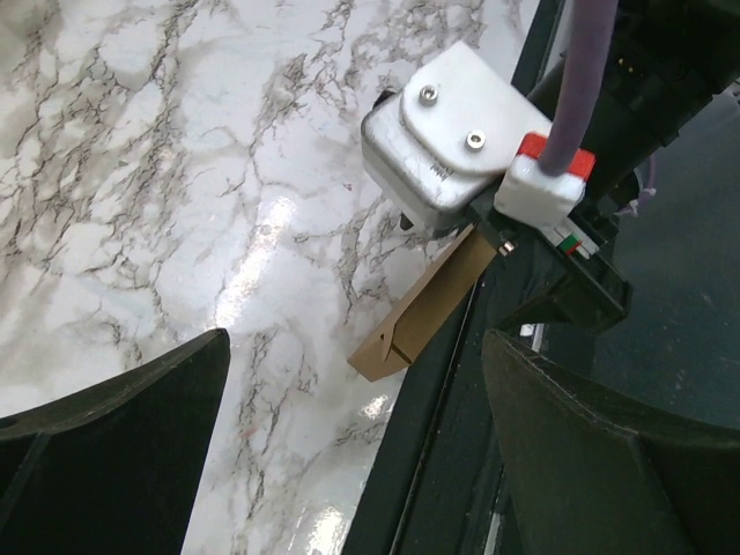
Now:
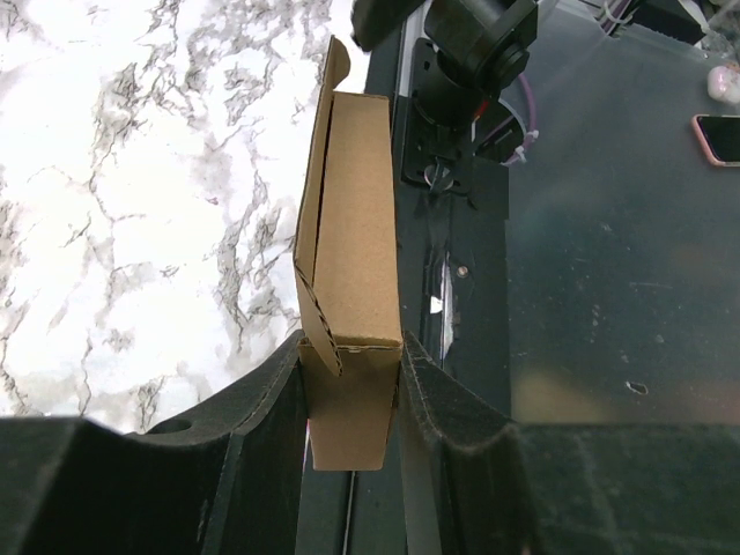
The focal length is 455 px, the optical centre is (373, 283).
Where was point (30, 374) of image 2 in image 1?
[173, 296]
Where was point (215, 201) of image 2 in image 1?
[349, 187]
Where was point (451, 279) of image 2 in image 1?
hidden
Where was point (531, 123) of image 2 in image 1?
[649, 180]
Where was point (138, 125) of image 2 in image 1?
[298, 107]
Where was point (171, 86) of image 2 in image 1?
[331, 79]
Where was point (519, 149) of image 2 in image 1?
[633, 203]
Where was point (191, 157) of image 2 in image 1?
[336, 144]
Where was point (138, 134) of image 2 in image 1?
[296, 115]
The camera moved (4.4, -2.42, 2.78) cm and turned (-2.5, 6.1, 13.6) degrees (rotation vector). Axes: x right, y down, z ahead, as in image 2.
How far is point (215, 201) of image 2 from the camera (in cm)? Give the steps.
Same point in image 1: (349, 187)
Lens distortion: small
With the camera's turn undone = (349, 187) rotated by (2.5, -6.1, -13.6) degrees = (275, 179)
Shift in x = 275 - 215 = 60 px
Pixels from centre = 275 - 373 = -98 px
Depth = (focal length * move right - pixels from centre * move ahead) / shift = (455 * 4.4 - (-98) * 2.78) / 60 = (2002 - (-272.44)) / 60 = 2274.44 / 60 = 37.9 cm
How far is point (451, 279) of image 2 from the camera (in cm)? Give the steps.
Same point in image 1: hidden, so can't triangulate
Depth by eye: about 40.5 cm
